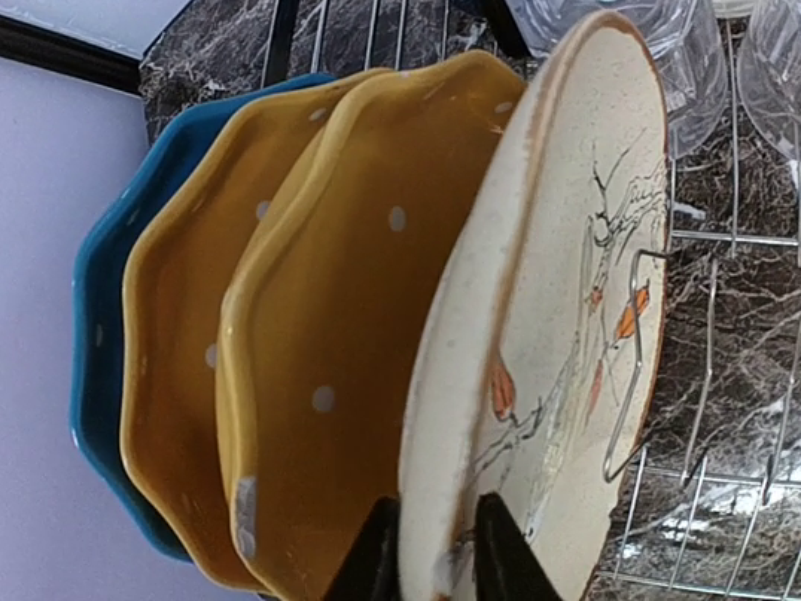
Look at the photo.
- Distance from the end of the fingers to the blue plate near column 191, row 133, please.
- roughly 11.9 centimetres
